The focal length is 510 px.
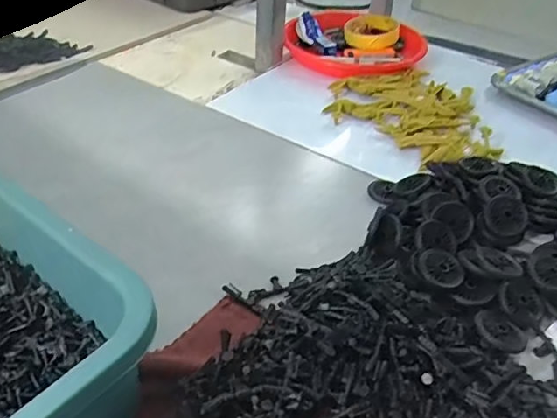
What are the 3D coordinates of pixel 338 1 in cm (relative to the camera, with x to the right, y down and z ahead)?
(12.2, -41.8, 101.6)

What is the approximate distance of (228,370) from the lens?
313mm

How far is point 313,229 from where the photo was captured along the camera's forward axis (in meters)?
0.485

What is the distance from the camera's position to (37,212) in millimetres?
327

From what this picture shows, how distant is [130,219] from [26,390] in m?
0.209

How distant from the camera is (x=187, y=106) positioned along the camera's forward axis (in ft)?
2.124

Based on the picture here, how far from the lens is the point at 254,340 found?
0.326 m

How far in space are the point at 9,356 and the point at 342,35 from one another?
717 millimetres

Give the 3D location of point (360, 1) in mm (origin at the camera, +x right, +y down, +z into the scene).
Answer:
(157, -396, 961)

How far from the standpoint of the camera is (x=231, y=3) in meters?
0.977

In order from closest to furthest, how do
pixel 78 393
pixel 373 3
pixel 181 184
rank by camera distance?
pixel 78 393, pixel 181 184, pixel 373 3

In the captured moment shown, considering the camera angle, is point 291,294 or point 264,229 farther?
point 264,229

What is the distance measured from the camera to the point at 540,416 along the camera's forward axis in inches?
13.03

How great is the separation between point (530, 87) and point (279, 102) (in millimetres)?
355

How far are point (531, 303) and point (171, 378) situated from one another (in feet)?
0.910

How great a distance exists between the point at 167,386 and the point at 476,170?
35.3 cm

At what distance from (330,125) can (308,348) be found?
1.147 ft

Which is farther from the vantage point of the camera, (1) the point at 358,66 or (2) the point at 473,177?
(1) the point at 358,66

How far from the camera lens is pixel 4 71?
69.9cm

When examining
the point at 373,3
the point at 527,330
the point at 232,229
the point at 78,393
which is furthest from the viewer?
the point at 373,3

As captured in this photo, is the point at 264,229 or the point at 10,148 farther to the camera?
the point at 10,148

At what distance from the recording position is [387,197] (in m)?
0.512

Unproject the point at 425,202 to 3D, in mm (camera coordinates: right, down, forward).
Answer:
(134, -6, 461)
